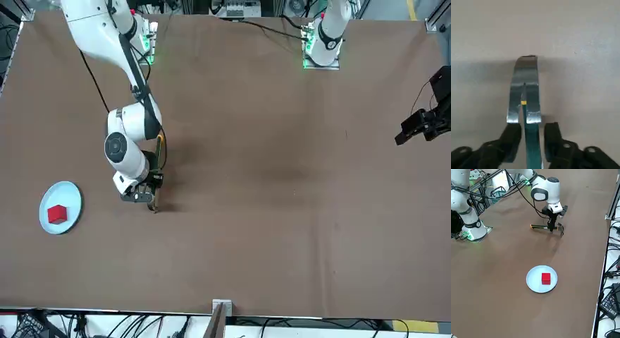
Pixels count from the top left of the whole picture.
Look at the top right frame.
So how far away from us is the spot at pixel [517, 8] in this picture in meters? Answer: around 0.176 m
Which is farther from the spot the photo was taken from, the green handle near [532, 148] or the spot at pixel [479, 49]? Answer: the spot at pixel [479, 49]
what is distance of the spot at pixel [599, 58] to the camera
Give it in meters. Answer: around 0.178 m
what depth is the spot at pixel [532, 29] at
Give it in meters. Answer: around 0.178 m
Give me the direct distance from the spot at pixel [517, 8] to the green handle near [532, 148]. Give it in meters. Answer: around 0.166 m
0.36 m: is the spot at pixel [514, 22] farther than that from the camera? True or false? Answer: false
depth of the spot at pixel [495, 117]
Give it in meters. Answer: around 0.199 m
